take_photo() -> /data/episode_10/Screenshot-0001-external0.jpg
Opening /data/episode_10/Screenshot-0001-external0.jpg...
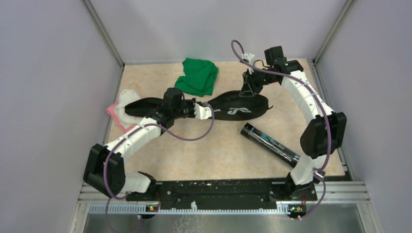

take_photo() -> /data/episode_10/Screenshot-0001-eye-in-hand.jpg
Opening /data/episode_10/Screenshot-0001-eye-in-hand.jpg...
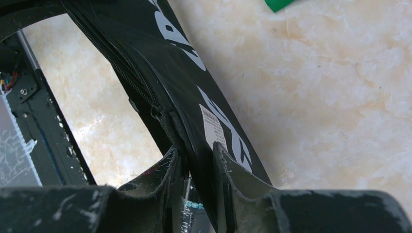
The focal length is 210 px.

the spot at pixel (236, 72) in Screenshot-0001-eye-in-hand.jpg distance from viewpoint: 341 millimetres
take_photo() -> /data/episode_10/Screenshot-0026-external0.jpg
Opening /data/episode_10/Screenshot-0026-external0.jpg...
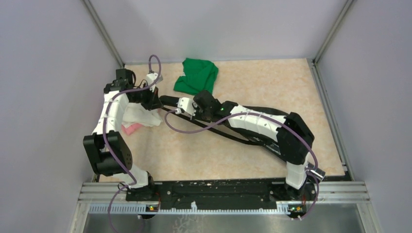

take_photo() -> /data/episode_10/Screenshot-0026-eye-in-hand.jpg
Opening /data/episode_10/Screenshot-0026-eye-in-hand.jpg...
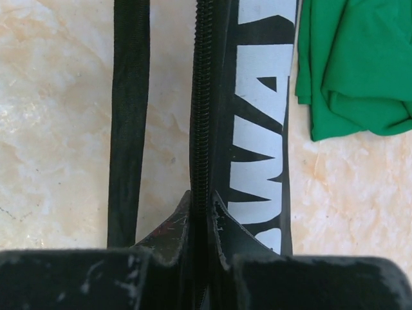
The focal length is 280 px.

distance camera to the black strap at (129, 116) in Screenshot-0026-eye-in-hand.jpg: 228 millimetres
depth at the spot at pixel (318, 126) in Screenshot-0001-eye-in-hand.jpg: 306 millimetres
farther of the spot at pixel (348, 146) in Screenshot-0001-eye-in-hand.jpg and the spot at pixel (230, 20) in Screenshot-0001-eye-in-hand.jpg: the spot at pixel (230, 20) in Screenshot-0001-eye-in-hand.jpg
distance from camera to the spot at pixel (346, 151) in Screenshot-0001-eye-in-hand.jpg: 296 millimetres
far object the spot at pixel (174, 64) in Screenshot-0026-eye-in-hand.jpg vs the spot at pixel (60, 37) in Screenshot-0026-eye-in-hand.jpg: the spot at pixel (174, 64) in Screenshot-0026-eye-in-hand.jpg
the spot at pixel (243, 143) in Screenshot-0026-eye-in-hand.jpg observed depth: 148 millimetres
